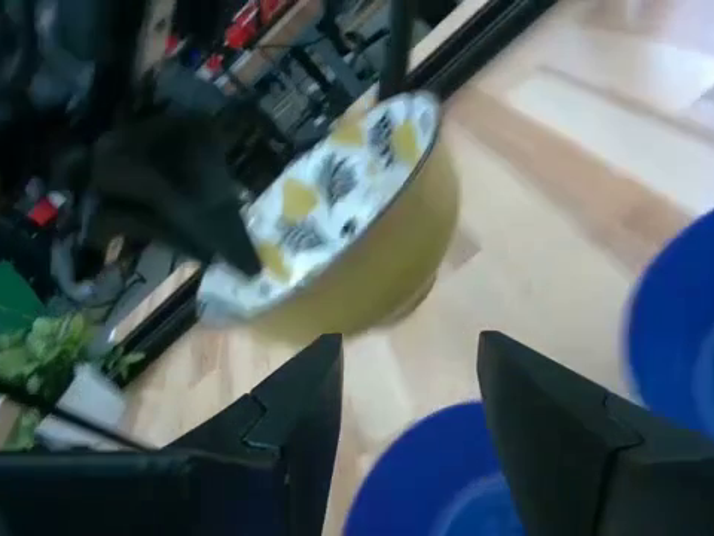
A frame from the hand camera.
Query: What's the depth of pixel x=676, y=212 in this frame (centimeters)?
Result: Approx. 24.0 cm
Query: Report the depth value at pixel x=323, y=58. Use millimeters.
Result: Approx. 2220 mm
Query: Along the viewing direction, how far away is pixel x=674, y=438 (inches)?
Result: Approx. 2.3 in
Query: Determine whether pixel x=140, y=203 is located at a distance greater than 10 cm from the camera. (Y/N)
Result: Y
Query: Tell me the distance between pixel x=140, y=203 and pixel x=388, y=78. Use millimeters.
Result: Approx. 324 mm
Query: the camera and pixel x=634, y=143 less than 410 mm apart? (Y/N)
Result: Y
